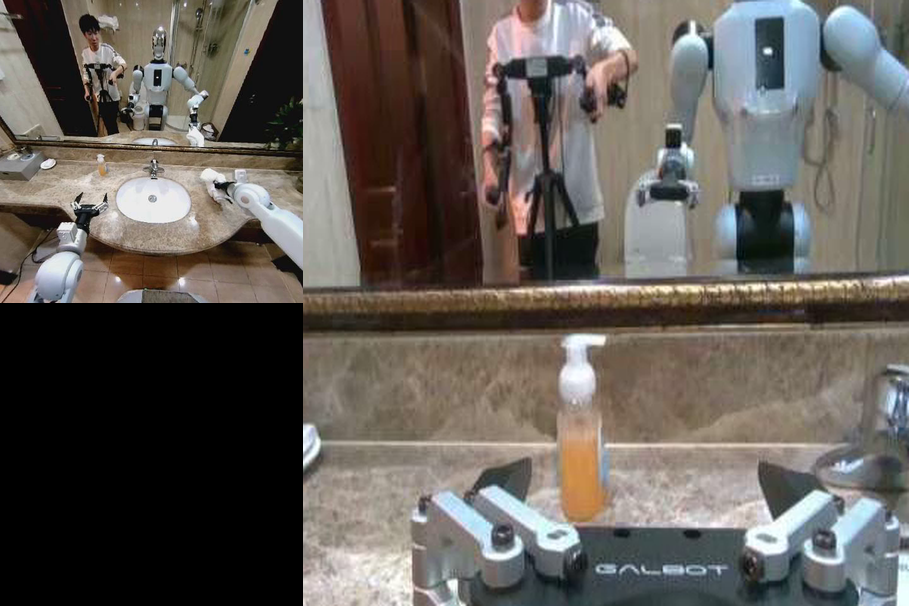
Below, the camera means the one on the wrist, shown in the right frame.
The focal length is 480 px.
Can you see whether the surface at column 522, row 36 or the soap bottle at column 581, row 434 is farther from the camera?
the surface at column 522, row 36
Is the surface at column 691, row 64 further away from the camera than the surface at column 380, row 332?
yes
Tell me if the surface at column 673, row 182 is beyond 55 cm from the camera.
yes
